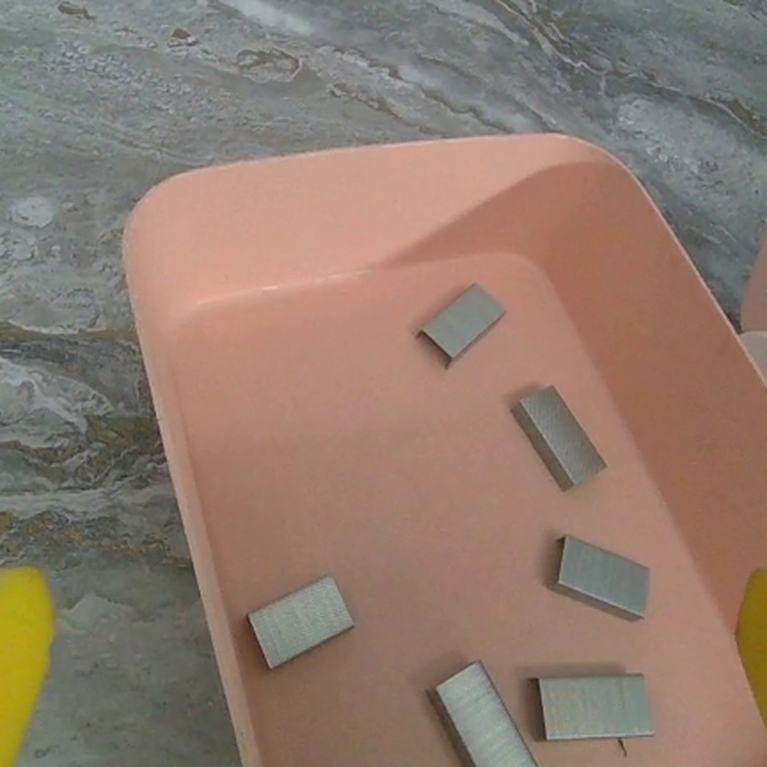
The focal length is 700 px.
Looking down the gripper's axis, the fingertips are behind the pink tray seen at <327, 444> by 0.076 metres.
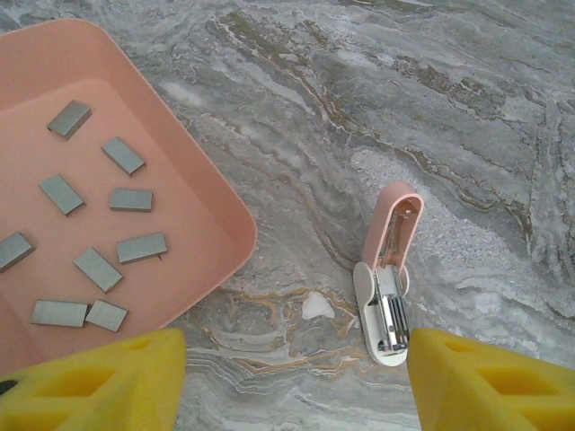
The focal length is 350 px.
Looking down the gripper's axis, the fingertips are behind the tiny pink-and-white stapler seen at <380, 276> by 0.116 metres.
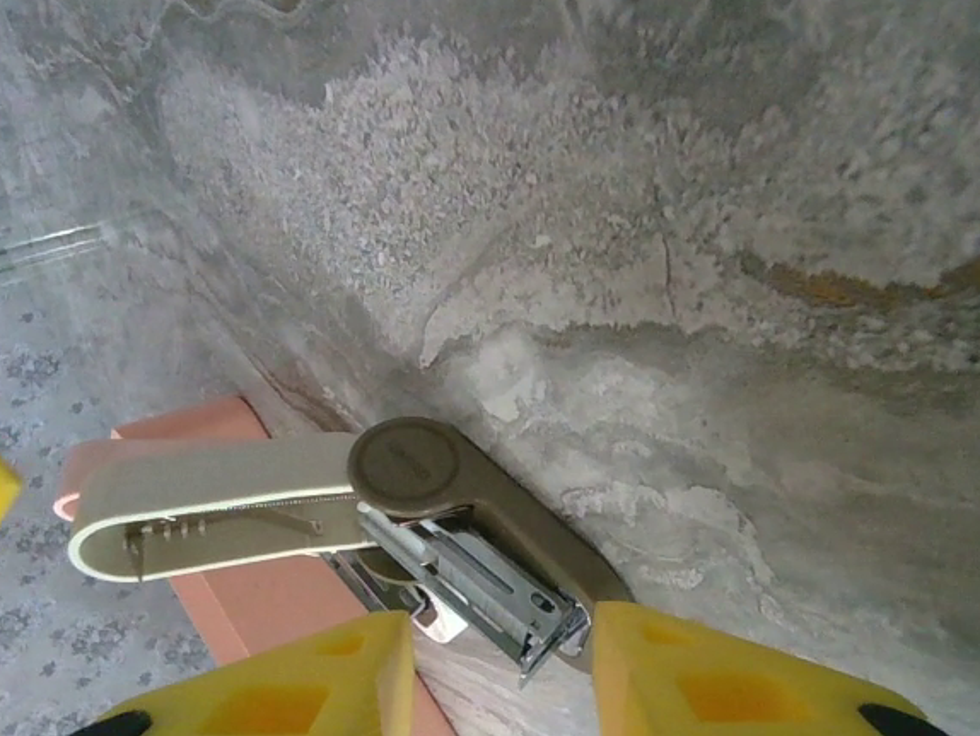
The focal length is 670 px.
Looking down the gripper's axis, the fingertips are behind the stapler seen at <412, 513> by 0.037 metres.
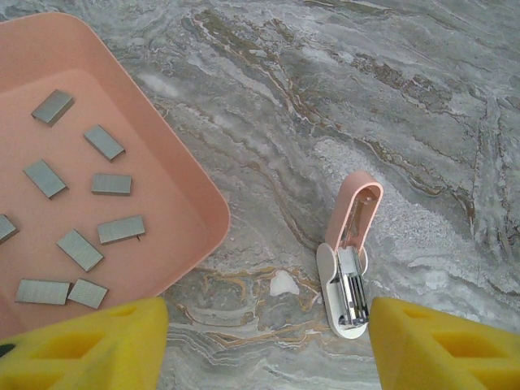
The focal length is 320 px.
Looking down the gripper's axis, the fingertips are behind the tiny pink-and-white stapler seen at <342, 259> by 0.111 metres.
